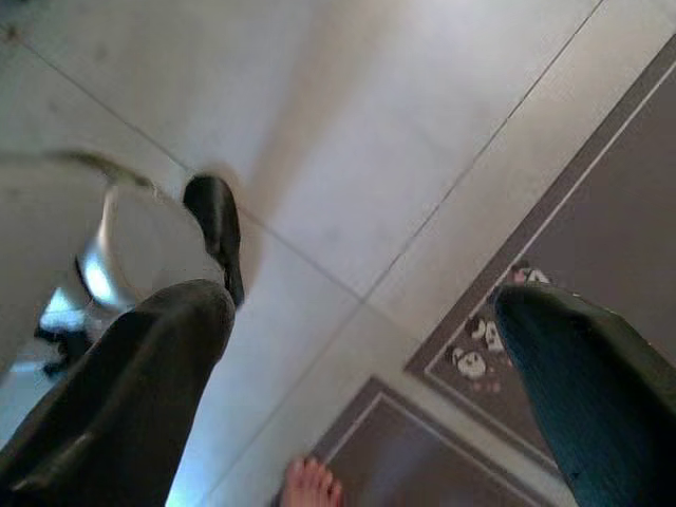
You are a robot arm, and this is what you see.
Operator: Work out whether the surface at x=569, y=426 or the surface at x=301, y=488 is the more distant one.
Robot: the surface at x=301, y=488
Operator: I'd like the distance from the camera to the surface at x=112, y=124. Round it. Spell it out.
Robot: fifty-nine centimetres
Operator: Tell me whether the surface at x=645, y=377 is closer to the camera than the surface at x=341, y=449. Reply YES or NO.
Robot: YES
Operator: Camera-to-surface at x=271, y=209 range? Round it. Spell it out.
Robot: sixty-one centimetres
